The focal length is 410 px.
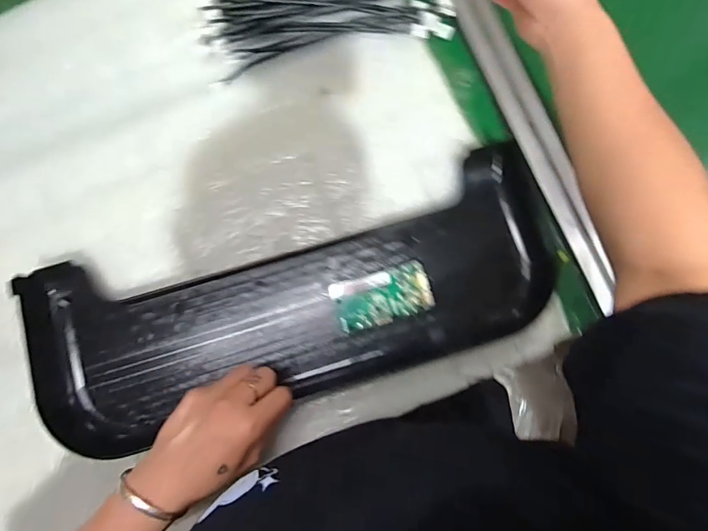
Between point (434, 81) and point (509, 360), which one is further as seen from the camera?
point (434, 81)

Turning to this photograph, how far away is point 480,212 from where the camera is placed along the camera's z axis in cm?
41.4

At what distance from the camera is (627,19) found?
2.023ft

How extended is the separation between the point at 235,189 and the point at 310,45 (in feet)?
0.600

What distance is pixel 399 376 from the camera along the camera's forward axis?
1.330ft

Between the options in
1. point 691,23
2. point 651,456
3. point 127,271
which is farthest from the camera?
point 691,23

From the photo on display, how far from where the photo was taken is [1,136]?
17.22 inches

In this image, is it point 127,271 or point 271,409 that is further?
point 127,271

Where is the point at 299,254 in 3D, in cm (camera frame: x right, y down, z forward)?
(-5.6, -1.1, 42.4)

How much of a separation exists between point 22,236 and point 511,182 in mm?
507

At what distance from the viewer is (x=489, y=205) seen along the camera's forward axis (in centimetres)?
41.5

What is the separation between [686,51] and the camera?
55.5 centimetres

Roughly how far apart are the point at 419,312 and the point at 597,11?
28.1 cm

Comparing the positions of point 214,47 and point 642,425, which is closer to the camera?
point 642,425

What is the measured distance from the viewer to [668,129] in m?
0.285

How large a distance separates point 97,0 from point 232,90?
175 mm

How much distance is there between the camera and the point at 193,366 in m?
0.407

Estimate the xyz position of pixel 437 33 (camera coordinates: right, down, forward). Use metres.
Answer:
(0.093, -0.257, 0.447)

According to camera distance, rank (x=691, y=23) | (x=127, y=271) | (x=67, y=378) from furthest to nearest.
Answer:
(x=691, y=23) > (x=127, y=271) > (x=67, y=378)

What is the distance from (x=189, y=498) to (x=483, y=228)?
1.140 feet

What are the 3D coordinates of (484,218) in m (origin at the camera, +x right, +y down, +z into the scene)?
(0.133, -0.048, 0.413)

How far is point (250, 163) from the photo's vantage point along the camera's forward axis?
43.6 cm

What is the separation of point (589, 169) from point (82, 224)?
0.484m
